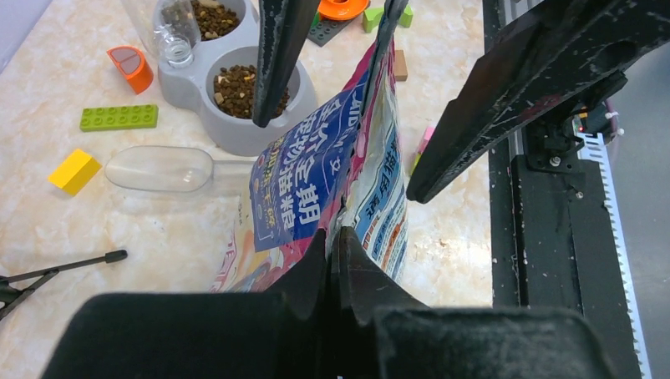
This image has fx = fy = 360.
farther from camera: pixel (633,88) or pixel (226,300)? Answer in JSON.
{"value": "pixel (633,88)"}

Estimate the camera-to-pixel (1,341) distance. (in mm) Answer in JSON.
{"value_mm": 376}

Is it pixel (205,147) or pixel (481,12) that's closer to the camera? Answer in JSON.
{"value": "pixel (205,147)"}

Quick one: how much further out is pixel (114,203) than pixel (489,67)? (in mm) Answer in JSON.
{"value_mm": 319}

